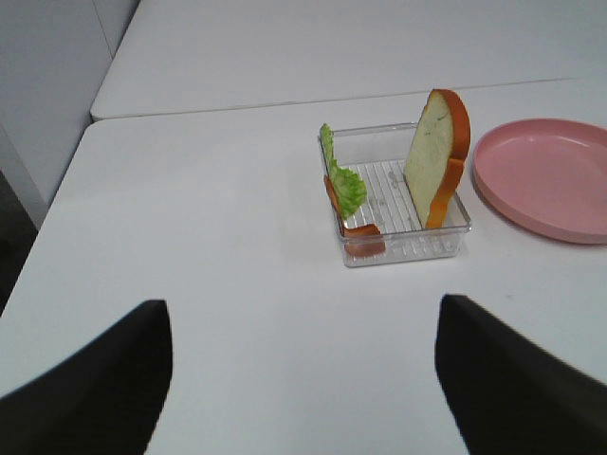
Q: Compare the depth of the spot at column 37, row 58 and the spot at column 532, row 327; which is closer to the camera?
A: The spot at column 532, row 327.
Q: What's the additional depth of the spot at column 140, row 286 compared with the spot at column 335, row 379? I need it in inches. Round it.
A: 3 inches.
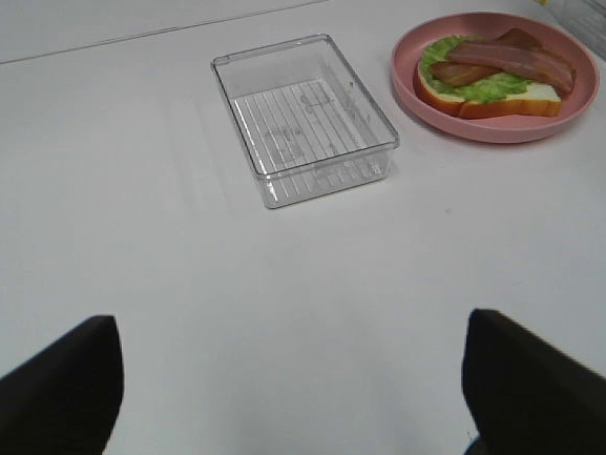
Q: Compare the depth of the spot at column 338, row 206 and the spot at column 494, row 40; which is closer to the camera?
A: The spot at column 338, row 206.
